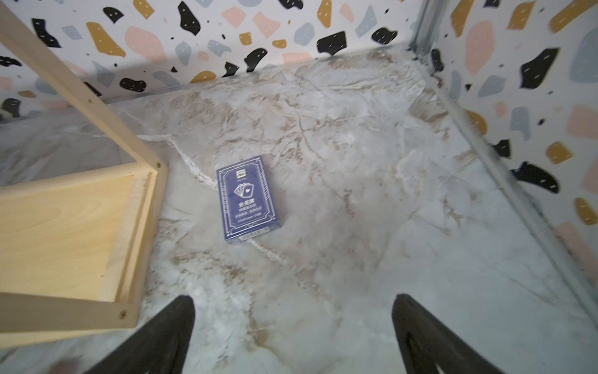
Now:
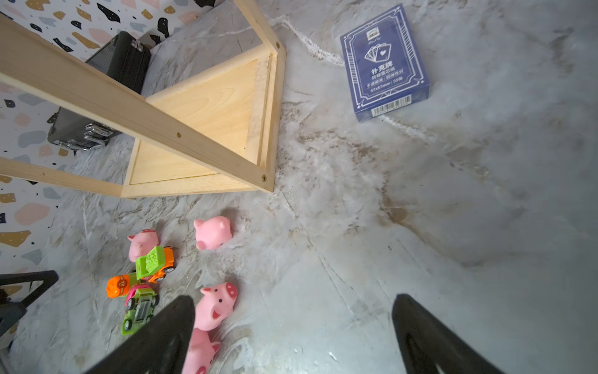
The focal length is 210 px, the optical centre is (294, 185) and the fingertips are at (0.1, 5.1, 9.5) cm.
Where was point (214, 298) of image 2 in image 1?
out of view
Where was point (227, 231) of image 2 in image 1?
out of view
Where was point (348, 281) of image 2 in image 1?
out of view
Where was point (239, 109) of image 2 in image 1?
[102, 227]
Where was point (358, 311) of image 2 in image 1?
out of view
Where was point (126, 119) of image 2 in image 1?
out of view
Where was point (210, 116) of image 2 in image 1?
[58, 232]
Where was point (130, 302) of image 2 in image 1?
out of view
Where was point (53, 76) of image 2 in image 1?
out of view
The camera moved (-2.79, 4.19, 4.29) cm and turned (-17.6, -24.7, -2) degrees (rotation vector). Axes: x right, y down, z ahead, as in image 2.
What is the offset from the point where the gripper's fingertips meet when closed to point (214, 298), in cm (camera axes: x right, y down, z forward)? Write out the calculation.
Match in image 1: out of view, so can't triangulate
Estimated depth ≈ 20.6 cm
Right of the camera ≈ -7.9 cm
Down from the camera ≈ 10.4 cm
From the fingertips = (right, down, depth) - fingertips = (-7.9, 10.4, 20.6) - (0.1, 5.1, 9.5) = (-8.0, 5.3, 11.1) cm
Is that point where the fingertips would close? no
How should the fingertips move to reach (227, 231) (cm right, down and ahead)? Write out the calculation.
Match in image 1: out of view, so can't triangulate
Estimated depth ≈ 23.4 cm
Right of the camera ≈ -7.5 cm
Down from the camera ≈ 4.7 cm
From the fingertips = (right, down, depth) - fingertips = (-7.5, 4.7, 23.4) - (0.1, 5.1, 9.5) = (-7.6, -0.4, 13.9) cm
Is that point where the fingertips would close? no
